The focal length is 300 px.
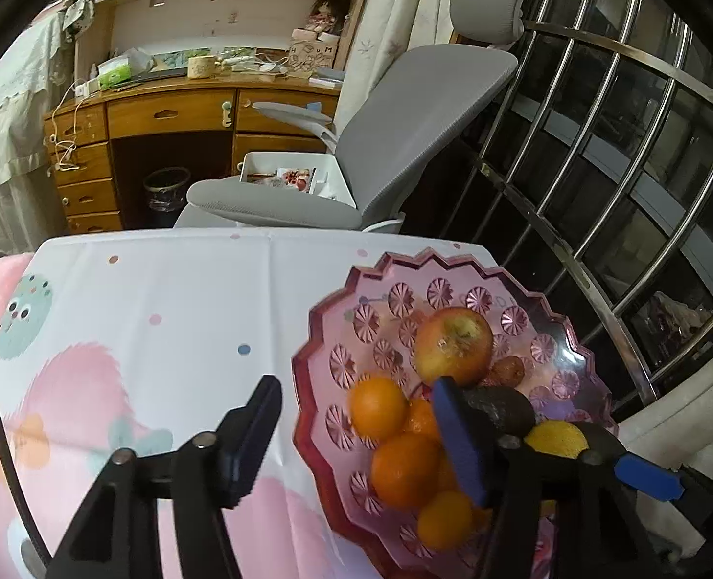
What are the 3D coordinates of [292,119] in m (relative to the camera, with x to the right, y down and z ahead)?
(-0.178, -0.485, 0.747)

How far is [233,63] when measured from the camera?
902mm

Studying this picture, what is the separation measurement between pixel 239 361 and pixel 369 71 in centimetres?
78.5

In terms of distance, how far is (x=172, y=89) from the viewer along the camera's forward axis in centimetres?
66.4

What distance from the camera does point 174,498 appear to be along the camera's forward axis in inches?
1.82

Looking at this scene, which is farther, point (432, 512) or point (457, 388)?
point (432, 512)

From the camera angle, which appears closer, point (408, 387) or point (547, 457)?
point (547, 457)

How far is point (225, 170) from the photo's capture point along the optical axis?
1283mm

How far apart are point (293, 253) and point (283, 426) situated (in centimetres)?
19.0

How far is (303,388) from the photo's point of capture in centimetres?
15.2

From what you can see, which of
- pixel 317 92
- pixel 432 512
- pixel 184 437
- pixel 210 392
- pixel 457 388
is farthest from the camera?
pixel 317 92

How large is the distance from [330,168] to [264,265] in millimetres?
566

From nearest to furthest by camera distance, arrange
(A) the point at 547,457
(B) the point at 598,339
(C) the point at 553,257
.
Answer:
(A) the point at 547,457, (B) the point at 598,339, (C) the point at 553,257

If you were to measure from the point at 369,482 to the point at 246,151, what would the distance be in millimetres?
1019

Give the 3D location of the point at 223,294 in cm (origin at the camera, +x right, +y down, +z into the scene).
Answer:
(-12.5, 0.4, 26.4)

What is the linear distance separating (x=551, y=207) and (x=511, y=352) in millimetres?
346

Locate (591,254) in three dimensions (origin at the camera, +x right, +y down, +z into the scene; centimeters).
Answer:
(37.5, -6.2, 37.1)

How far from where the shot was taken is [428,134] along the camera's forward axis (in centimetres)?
39.8

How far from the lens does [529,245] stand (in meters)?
0.494

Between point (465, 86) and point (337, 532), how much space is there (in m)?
0.511

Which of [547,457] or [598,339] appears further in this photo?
[598,339]

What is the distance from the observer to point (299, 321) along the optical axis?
10.41 inches

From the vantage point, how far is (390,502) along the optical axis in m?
0.129
